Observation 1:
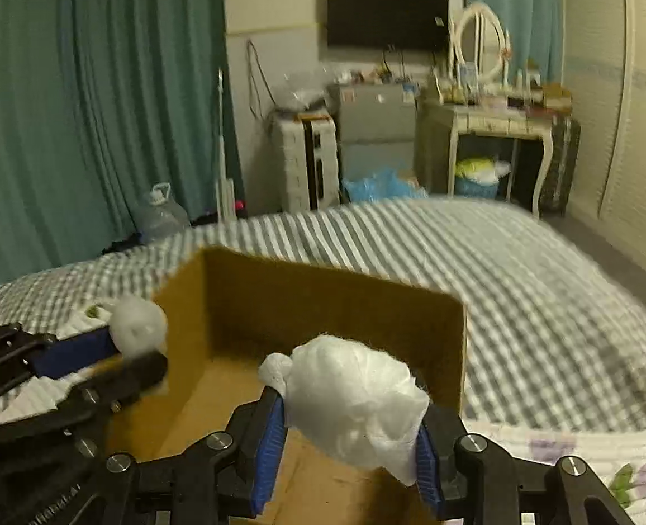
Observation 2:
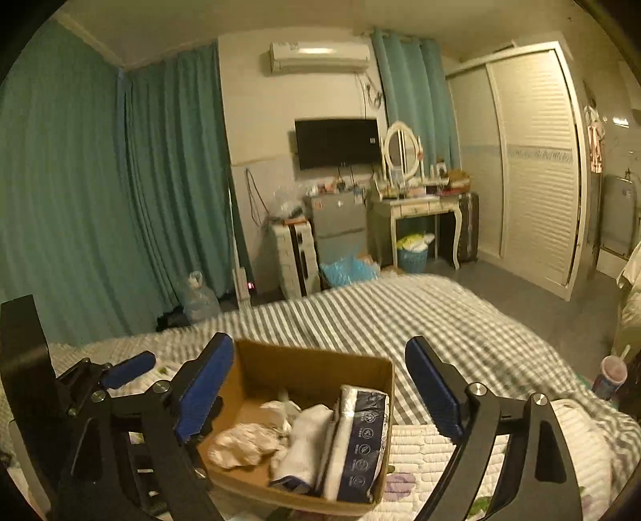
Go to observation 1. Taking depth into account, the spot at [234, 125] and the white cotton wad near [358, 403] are 2.02 m apart.
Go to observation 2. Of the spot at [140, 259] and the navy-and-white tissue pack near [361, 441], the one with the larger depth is the spot at [140, 259].
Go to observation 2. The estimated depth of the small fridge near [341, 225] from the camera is 1.78 m.
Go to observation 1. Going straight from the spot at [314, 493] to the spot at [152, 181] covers 2.14 m.
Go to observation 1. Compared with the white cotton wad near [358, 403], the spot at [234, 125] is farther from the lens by 1.76 m.
